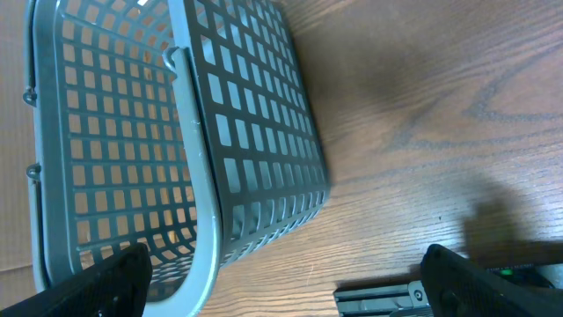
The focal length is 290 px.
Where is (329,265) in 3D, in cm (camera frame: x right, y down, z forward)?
(6.6, 15.4, 41.2)

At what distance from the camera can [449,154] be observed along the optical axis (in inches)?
13.29

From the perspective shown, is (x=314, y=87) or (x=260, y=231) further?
(x=314, y=87)

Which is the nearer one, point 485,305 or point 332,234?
point 485,305

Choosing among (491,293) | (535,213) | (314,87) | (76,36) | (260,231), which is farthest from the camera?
(314,87)

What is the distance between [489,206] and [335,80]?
24.9 cm

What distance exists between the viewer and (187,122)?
174mm

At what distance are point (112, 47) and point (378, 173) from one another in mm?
398

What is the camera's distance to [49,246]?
0.831 ft

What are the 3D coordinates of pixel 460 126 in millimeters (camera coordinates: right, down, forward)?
(208, -38, 333)

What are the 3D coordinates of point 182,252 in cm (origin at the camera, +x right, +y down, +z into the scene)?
(-13.4, 12.3, 37.7)

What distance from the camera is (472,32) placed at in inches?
12.96

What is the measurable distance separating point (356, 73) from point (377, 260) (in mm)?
257

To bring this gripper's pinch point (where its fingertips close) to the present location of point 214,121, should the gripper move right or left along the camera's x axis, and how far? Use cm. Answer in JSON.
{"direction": "left", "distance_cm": 4.4}

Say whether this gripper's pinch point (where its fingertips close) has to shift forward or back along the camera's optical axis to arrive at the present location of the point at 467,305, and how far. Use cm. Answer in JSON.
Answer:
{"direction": "back", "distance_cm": 2.3}

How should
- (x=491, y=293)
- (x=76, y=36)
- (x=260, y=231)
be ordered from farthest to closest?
(x=76, y=36) → (x=260, y=231) → (x=491, y=293)

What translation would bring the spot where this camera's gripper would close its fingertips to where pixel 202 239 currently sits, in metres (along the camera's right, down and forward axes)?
(-0.045, 0.012, 0.066)

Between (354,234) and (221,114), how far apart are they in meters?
0.277

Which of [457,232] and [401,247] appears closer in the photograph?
[457,232]

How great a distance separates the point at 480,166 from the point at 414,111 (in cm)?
9.8

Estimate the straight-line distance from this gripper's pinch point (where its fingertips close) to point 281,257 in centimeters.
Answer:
38.2

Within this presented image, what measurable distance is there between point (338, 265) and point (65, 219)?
13.01 inches

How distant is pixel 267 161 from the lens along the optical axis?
0.246 meters

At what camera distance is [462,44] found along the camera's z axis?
33.4 centimetres

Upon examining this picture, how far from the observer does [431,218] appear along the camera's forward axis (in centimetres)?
34.5

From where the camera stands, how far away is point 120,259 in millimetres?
81

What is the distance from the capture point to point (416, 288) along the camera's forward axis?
0.333 metres
